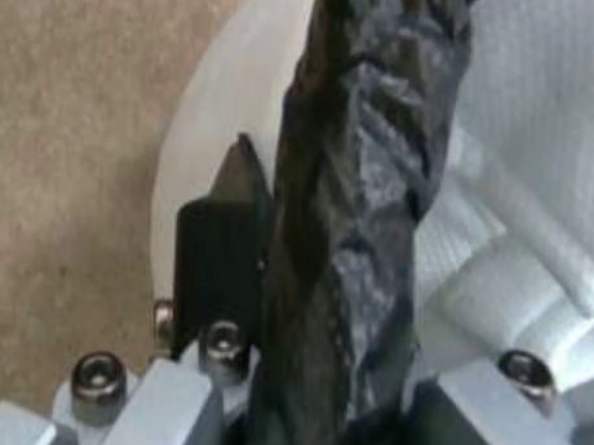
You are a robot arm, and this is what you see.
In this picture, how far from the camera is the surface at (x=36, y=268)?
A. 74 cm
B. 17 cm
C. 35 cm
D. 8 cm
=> C
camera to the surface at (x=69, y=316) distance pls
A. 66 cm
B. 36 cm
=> B
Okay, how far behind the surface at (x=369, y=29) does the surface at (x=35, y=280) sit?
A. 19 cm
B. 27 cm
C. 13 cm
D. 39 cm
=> B
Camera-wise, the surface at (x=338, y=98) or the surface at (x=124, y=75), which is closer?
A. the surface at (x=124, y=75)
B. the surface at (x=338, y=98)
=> B
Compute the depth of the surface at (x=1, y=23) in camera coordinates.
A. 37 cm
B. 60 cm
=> A
